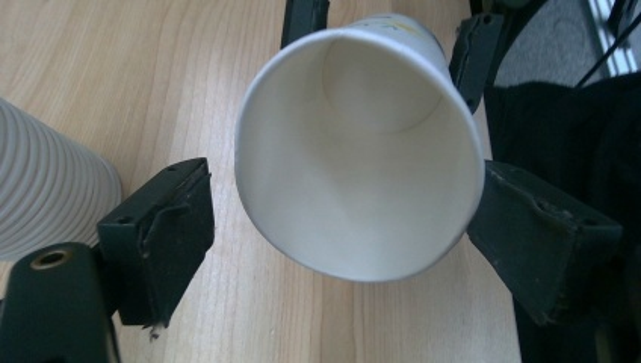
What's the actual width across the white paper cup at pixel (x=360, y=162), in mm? 59 millimeters.
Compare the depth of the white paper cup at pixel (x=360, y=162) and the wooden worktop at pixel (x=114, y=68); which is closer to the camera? The white paper cup.
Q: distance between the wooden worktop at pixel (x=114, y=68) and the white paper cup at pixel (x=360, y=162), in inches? 8 inches.
